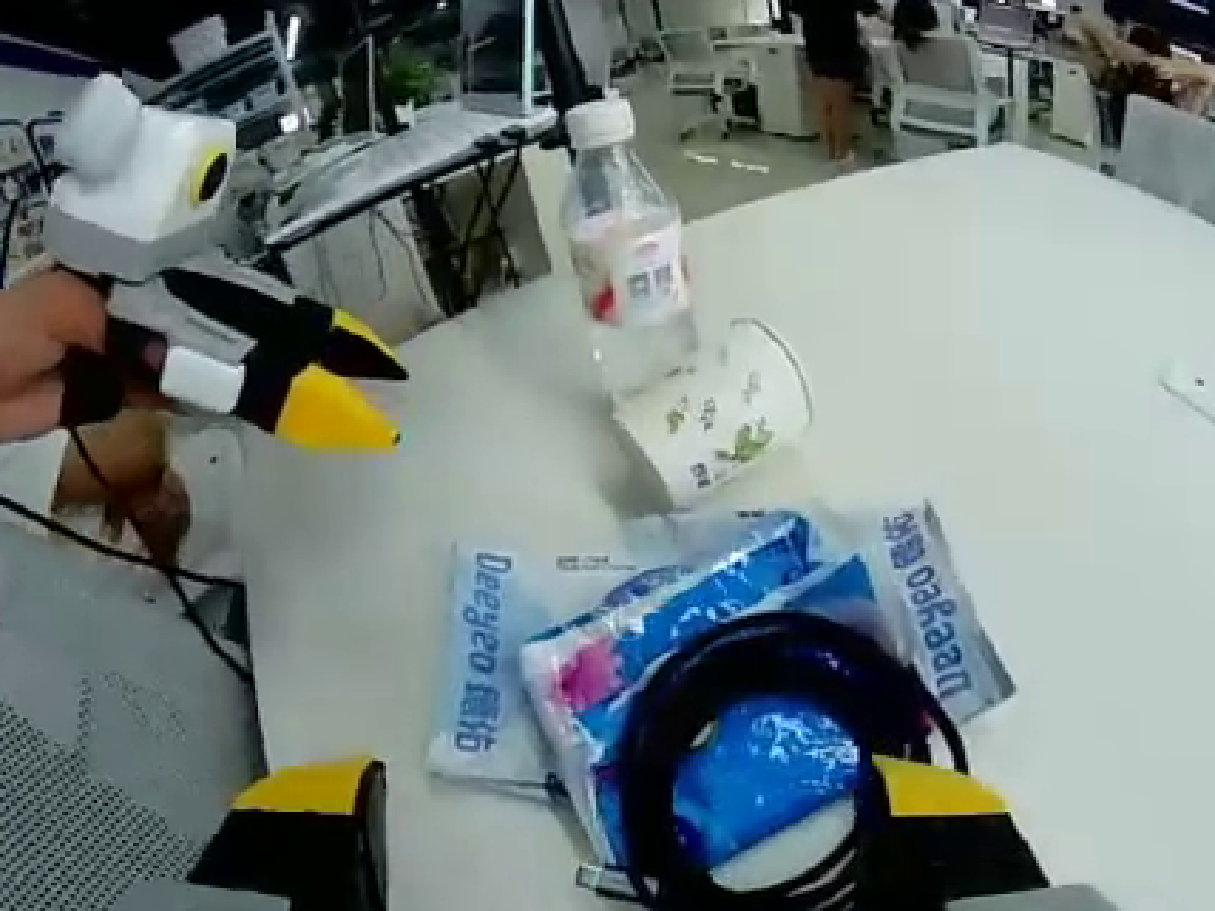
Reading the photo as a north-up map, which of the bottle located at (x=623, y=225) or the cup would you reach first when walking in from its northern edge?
The bottle
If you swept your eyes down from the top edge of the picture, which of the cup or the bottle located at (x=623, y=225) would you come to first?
The bottle
